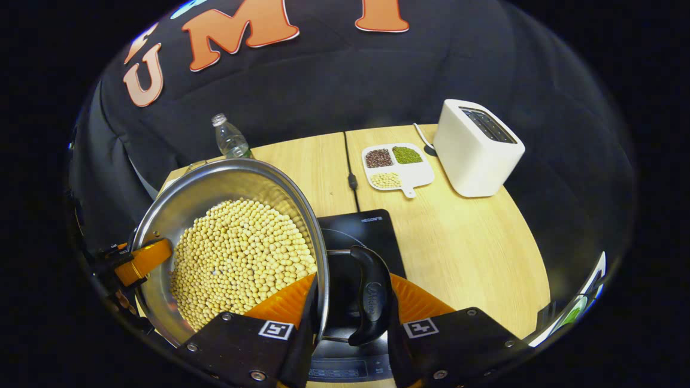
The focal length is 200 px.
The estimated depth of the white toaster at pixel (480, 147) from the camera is 27.5 cm.
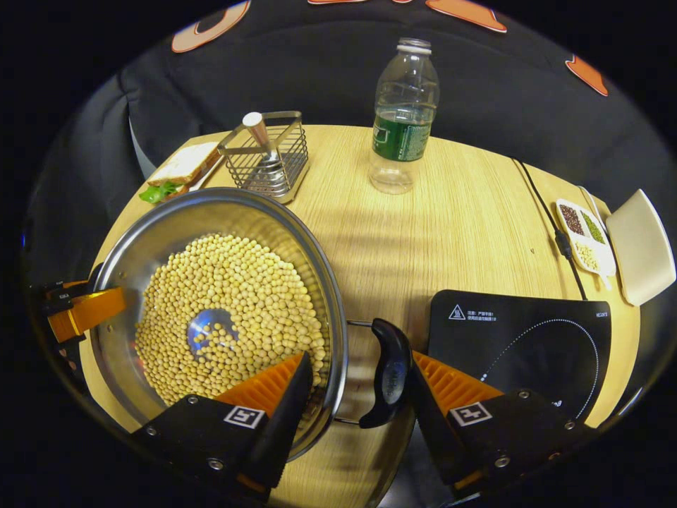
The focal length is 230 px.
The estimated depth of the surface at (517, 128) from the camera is 31.7 cm.
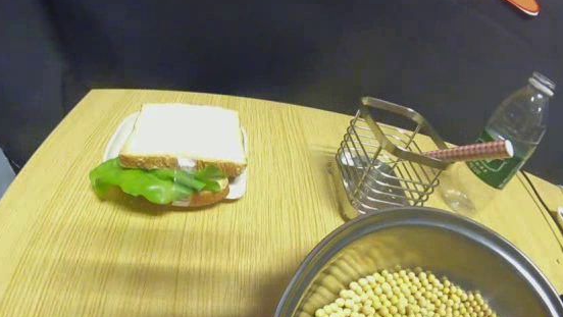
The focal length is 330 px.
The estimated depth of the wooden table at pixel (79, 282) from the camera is 17.9 cm.
